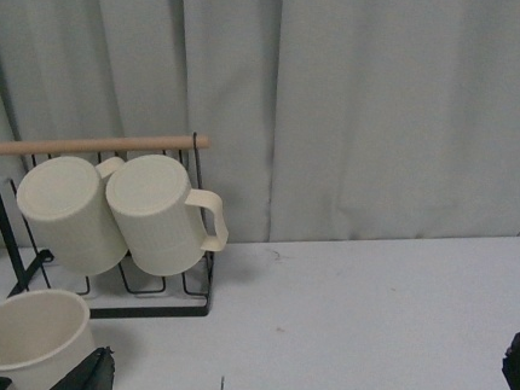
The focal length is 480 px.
Operator: How close are the fingertips to the cup at (155, 203), distance-wise? In centimeters, please.
Robot: 33.1cm.
